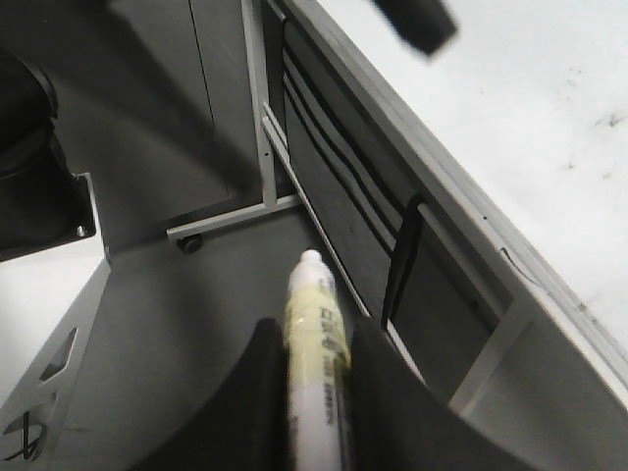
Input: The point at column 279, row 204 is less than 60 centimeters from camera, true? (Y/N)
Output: N
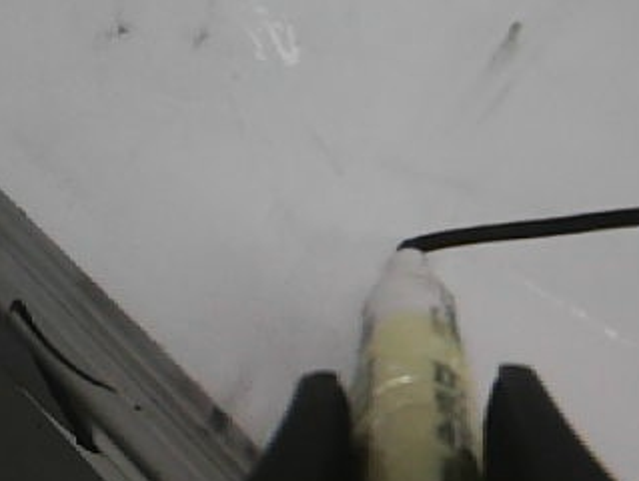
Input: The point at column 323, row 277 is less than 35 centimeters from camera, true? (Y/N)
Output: Y
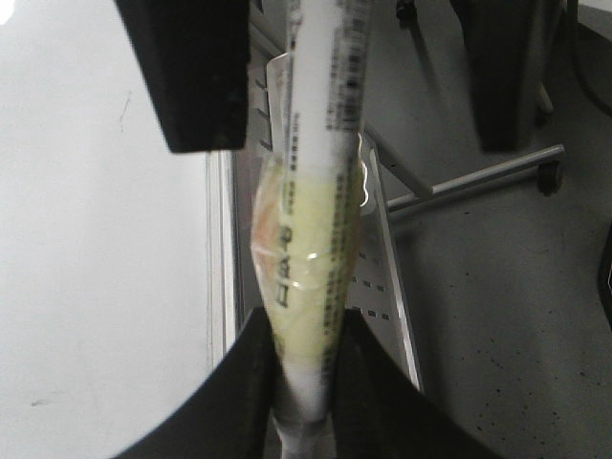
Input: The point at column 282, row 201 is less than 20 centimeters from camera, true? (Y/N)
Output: Y
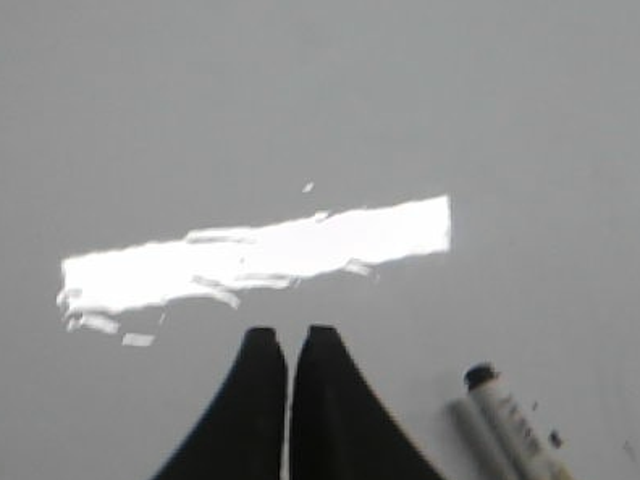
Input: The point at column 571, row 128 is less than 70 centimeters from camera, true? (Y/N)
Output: Y
